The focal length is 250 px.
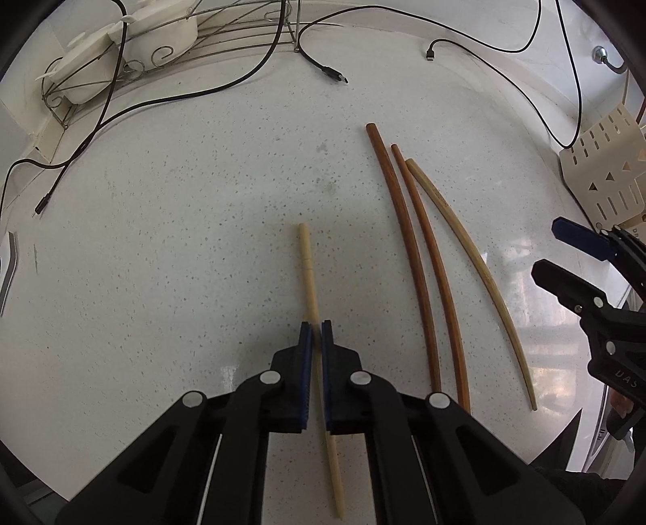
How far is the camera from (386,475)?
0.04 m

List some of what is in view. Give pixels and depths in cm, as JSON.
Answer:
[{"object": "speckled white counter", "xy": [182, 242], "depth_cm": 13.3}, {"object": "pale chopstick", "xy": [309, 278], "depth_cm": 13.6}]

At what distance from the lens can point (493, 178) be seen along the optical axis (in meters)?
0.17

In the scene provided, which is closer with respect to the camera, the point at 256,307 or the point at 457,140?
the point at 256,307

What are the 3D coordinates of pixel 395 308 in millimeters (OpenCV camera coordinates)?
(44, 22, 138)

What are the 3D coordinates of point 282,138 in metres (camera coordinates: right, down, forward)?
(-0.026, -0.092, 0.154)

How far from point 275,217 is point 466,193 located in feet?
0.47

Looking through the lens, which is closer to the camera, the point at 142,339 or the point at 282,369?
the point at 282,369

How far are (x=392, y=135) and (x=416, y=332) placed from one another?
0.14 meters

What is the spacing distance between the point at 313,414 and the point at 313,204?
0.12m

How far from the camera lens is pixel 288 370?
85 mm

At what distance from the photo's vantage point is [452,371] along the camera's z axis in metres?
0.13

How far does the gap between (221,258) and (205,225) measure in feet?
0.08

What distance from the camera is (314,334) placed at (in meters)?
0.13

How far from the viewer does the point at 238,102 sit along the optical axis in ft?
0.52

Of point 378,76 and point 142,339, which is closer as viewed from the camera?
point 142,339

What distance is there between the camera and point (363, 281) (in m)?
0.14

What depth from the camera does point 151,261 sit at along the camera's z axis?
12.8cm
